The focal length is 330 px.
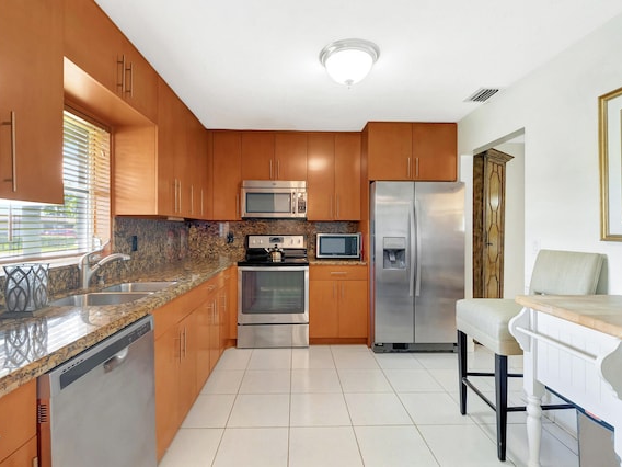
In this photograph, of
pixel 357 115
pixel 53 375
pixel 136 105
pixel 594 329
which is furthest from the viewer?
pixel 357 115

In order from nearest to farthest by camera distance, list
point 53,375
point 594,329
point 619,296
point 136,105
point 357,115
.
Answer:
point 53,375 < point 594,329 < point 619,296 < point 136,105 < point 357,115

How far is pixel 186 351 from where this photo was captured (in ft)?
6.67

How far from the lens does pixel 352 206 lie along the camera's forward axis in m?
3.75

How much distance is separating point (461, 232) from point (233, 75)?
253cm

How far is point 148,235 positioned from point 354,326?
2.21m

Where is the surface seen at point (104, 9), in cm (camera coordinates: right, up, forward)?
(-102, 111, 162)

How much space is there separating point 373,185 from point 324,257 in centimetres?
100

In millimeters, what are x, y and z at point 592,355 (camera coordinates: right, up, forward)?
(985, -427, 1177)

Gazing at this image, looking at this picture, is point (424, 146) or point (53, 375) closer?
point (53, 375)

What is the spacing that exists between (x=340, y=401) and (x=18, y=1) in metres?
2.62

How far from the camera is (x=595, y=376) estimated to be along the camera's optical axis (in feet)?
3.92

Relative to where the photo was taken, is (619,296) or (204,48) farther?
(204,48)

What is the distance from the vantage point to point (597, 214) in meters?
1.81

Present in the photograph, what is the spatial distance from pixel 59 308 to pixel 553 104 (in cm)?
292

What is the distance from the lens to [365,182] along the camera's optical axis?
11.9ft

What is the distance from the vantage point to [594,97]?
1.82 metres

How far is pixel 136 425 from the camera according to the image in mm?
1369

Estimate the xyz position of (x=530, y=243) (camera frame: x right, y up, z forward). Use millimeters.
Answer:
(1534, -73, 2344)

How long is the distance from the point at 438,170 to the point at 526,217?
1.23 meters

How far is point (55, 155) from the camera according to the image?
127 centimetres

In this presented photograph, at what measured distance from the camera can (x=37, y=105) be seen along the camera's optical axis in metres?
1.18

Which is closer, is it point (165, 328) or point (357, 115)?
point (165, 328)
